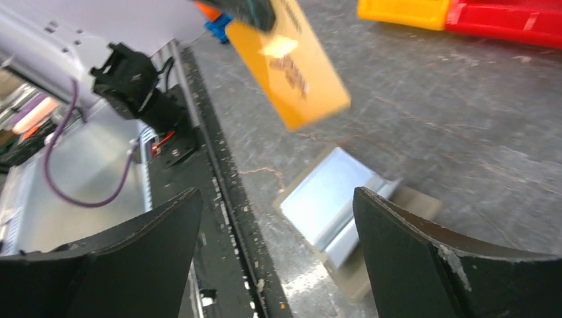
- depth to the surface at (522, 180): 9.3 in
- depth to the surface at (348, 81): 15.0 in
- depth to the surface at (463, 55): 12.6 in
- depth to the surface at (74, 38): 14.7 in
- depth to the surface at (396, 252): 3.7 in
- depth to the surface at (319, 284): 10.7 in
